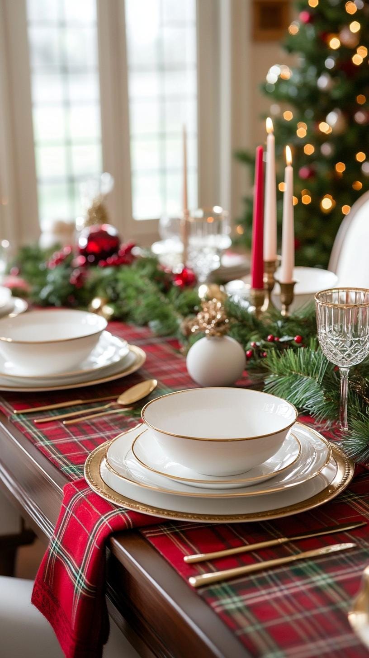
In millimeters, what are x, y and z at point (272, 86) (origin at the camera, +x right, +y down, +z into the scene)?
(430, -1177, 3502)

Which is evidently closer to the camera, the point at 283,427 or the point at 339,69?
the point at 283,427

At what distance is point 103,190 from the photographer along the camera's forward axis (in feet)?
6.98

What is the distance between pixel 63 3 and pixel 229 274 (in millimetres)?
2885

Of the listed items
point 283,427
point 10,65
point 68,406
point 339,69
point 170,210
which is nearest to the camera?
point 283,427

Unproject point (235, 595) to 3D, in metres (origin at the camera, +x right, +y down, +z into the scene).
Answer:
(0.04, 0.21, 0.58)

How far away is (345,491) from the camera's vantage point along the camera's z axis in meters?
0.75

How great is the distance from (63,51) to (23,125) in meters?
0.48

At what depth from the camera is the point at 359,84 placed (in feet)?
10.8

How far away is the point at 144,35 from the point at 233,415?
12.6ft

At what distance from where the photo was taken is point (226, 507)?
69 cm

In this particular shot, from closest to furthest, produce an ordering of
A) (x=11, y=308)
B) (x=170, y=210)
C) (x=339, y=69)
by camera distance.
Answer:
(x=11, y=308), (x=339, y=69), (x=170, y=210)

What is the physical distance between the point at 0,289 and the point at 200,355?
0.67 metres

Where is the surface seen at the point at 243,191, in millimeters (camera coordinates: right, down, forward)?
(378, -886, 4648)

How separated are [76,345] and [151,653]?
519mm

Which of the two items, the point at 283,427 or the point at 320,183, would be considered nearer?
the point at 283,427

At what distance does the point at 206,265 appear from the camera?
1.45m

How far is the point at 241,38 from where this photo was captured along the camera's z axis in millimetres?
4348

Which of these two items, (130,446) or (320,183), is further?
(320,183)

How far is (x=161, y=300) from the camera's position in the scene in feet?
4.76

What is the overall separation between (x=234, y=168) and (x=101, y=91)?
95 centimetres

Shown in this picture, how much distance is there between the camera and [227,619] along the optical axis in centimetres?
55

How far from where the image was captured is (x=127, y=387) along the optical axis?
3.64ft
